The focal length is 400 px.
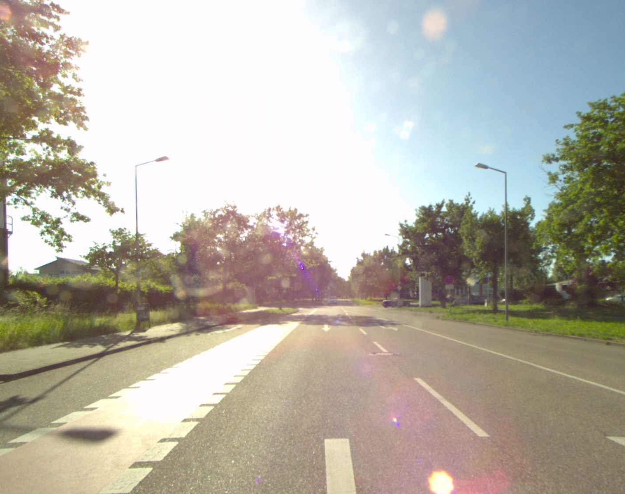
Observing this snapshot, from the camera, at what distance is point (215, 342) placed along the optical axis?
15.1 m

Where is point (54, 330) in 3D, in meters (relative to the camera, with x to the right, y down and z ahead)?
(-9.52, 3.12, 14.81)

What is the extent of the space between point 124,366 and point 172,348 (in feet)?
11.5

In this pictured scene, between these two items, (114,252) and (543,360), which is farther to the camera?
(114,252)

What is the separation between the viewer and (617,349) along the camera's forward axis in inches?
486

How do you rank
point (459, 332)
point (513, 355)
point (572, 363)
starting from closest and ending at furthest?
point (572, 363), point (513, 355), point (459, 332)

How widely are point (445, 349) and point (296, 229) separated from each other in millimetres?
29163

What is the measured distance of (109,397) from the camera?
7.02 metres

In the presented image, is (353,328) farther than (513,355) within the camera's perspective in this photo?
Yes

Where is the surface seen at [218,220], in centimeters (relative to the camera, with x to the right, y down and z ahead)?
(-1023, -272, 4504)

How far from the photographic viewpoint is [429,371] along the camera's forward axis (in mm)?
8435

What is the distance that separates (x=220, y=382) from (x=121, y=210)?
1098 cm

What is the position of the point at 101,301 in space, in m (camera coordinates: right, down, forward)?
(-13.22, 3.48, 25.34)

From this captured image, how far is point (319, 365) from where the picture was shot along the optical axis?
9313 millimetres

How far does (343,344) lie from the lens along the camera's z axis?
13.4 meters

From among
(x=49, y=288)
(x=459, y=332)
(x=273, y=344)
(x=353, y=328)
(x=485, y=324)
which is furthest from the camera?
(x=49, y=288)

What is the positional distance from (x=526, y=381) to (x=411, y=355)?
3653 mm

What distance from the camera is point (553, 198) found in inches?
751

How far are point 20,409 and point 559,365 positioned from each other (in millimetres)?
11095

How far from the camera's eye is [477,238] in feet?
85.1

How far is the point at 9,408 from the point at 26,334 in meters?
8.40

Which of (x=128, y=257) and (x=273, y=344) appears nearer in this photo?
(x=273, y=344)

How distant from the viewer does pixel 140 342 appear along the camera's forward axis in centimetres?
1494
